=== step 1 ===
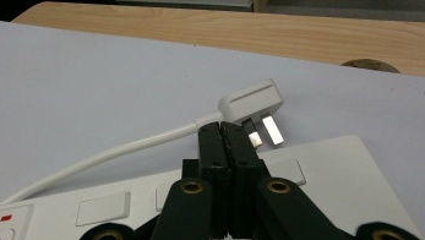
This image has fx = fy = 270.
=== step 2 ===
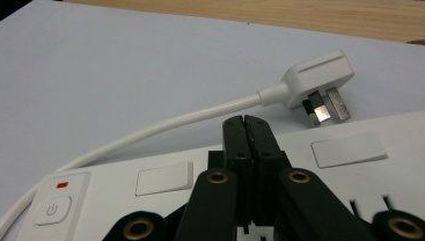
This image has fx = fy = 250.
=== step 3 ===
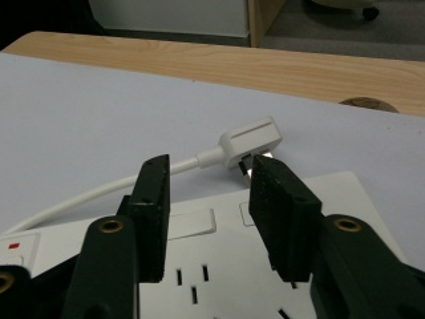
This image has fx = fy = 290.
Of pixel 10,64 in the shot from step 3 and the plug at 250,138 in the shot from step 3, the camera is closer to the plug at 250,138 in the shot from step 3.
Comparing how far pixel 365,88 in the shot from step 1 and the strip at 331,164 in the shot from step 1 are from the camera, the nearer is the strip at 331,164 in the shot from step 1.
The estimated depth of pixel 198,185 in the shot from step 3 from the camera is 19.9 centimetres.
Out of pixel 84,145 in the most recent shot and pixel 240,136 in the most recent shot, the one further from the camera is pixel 84,145 in the most recent shot.
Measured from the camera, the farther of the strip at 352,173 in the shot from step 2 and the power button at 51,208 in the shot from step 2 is the power button.
